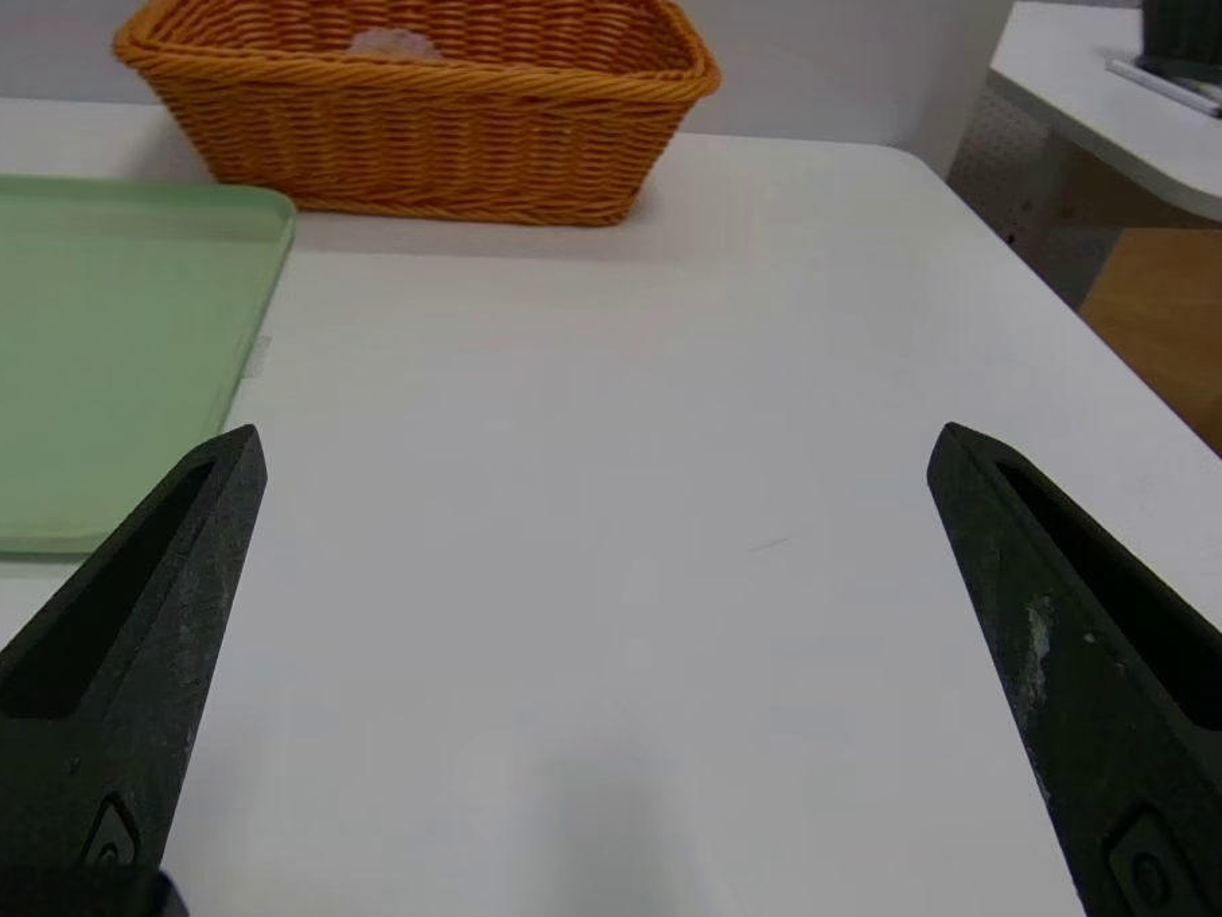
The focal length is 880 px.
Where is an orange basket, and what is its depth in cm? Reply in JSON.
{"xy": [514, 132], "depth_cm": 43.2}
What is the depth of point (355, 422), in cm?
33.6
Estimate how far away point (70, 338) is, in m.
0.364
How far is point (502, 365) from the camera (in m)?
0.372
